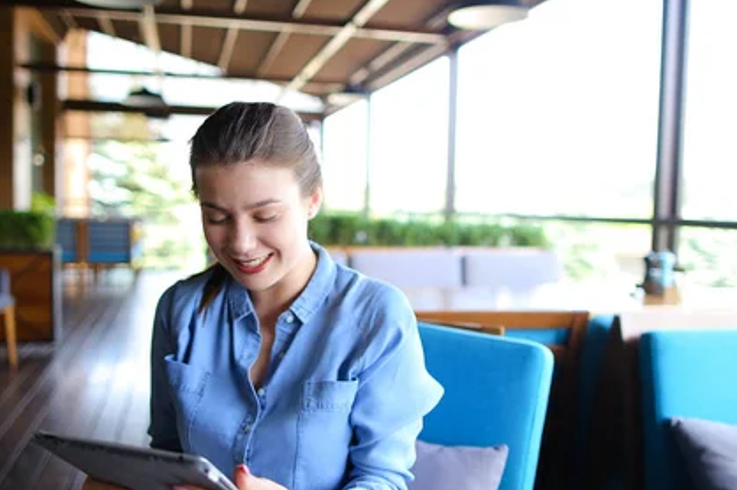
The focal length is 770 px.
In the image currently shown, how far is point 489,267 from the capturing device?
199 inches

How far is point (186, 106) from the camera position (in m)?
14.5

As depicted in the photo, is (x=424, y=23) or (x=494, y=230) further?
(x=424, y=23)

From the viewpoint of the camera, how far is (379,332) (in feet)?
4.16

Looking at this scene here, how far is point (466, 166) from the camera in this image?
31.7 ft

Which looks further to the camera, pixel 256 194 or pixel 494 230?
pixel 494 230

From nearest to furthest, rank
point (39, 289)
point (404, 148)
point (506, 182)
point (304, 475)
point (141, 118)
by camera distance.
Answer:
point (304, 475)
point (39, 289)
point (506, 182)
point (404, 148)
point (141, 118)

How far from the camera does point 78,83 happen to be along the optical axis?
15118 millimetres

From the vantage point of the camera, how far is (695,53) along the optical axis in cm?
544

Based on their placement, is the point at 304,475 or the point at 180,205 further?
the point at 180,205

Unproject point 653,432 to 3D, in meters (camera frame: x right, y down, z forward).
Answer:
(0.72, 0.47, 1.94)

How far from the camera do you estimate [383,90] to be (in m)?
13.0

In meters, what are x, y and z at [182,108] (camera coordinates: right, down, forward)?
(-3.45, -2.53, 14.40)

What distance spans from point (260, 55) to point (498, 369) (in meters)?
11.7

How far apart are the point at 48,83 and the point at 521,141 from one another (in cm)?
861

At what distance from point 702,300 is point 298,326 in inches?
76.6

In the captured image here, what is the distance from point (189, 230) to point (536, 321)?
12.2 m

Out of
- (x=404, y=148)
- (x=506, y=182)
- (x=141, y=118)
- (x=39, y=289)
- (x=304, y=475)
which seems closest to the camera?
(x=304, y=475)

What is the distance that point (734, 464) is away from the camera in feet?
5.81

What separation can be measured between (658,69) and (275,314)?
5068 mm

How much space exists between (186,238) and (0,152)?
4461 millimetres

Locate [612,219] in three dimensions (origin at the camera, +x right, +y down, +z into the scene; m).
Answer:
(1.92, -0.20, 6.09)

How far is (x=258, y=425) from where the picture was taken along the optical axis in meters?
1.23
